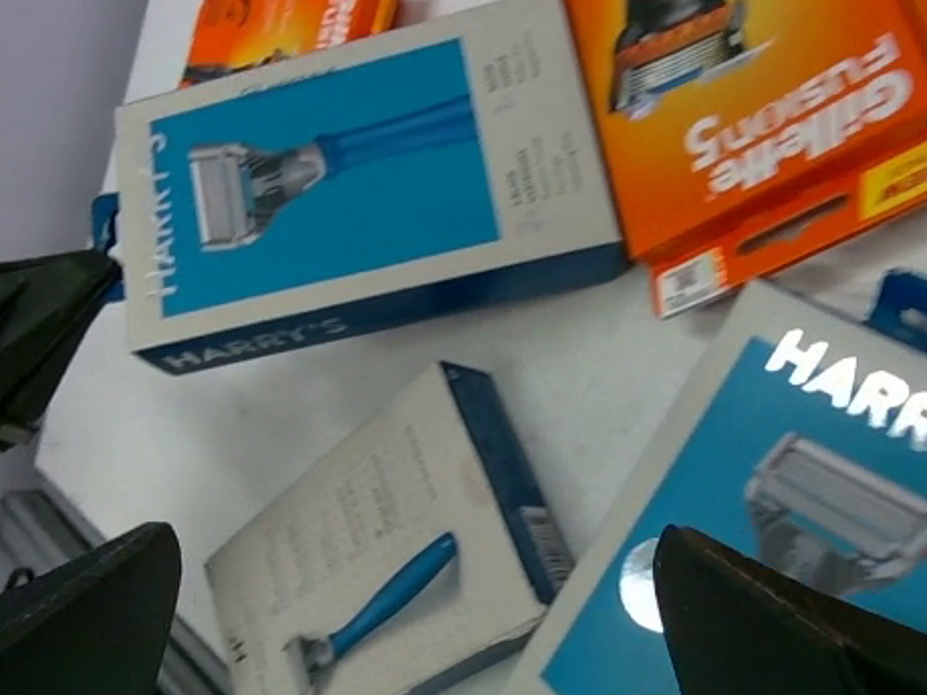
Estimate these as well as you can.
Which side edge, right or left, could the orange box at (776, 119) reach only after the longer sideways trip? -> left
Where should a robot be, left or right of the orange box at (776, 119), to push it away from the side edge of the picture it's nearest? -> right
